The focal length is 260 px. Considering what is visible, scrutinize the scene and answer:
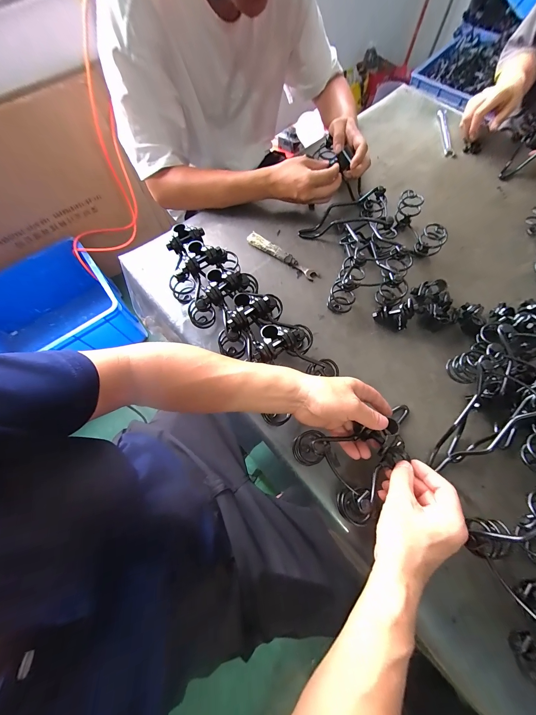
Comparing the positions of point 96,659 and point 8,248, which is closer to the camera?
point 96,659

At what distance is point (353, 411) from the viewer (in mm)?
303

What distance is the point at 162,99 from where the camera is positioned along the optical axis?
1.658 feet

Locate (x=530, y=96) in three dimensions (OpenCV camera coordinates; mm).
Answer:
(719, -715, 717)

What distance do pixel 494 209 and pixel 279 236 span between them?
47.0 cm

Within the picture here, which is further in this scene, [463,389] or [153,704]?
[463,389]

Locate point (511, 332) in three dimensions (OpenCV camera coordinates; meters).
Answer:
(0.357, -0.037, 0.384)

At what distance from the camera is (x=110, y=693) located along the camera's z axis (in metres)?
0.19

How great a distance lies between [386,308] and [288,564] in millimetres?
450

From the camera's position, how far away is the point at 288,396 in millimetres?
313

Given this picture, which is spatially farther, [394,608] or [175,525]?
[175,525]

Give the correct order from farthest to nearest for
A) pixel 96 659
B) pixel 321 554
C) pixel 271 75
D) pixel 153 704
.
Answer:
pixel 271 75, pixel 321 554, pixel 153 704, pixel 96 659

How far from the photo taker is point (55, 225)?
1162 millimetres

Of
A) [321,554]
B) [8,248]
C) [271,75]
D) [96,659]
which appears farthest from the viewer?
[8,248]

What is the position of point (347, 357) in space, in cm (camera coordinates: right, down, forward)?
(13.7, 0.0, 45.1)

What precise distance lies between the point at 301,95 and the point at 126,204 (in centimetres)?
86.9

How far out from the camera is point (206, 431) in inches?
20.27

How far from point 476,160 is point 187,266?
73.8cm

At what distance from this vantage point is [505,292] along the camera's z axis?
1.600ft

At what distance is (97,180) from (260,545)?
1.42m

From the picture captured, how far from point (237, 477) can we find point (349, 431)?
24.9 cm

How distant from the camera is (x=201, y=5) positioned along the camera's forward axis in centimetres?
42.1

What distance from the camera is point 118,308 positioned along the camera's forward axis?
3.493ft
